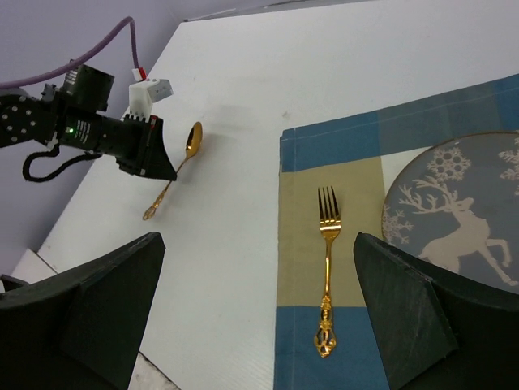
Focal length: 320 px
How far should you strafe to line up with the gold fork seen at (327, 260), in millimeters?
Probably 87 millimeters right.

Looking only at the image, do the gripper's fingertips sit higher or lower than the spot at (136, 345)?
The gripper's fingertips are higher in the image.

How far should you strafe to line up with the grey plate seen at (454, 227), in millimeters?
Probably 214 millimeters right.

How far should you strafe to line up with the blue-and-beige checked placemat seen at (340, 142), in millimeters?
Probably 121 millimeters right.

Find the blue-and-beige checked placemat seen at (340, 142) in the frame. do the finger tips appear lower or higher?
The finger tips are lower in the frame.

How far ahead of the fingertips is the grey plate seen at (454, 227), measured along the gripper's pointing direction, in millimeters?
I'd say 117 millimeters.

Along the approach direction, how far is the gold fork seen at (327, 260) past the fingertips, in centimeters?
Around 11.7 centimeters forward.

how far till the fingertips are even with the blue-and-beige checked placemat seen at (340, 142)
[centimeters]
Around 28.0 centimeters to go.

